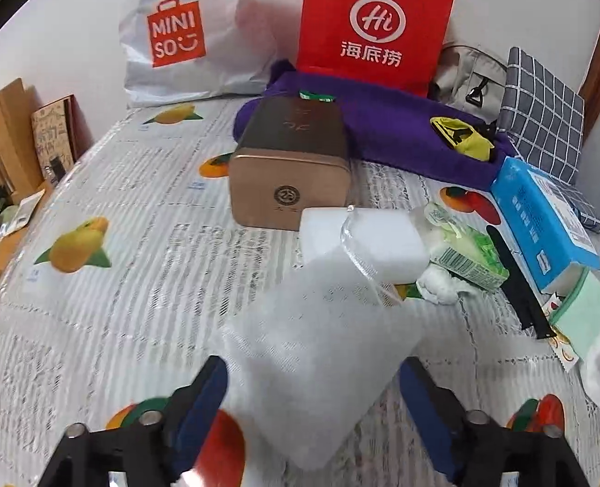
Question: Depth to the blue tissue box at (545, 224), please.
Answer: 19.8 centimetres

Question: So how much further back is the black strap at (522, 284) than the white block at (365, 243), then?
Answer: 3.3 centimetres

Question: From the camera, how far is the bronze tin at (291, 169)?
Answer: 17.7 centimetres

Question: Out of the green tissue pack at (467, 252) and the spot at (480, 471), which one is the farther away?
Answer: the green tissue pack at (467, 252)

Question: i need the depth for the fruit-print tablecloth at (110, 317)
Answer: 15.3 centimetres

Question: The spot at (169, 200) is further than the spot at (374, 422) by how much?
Answer: 10.2 centimetres

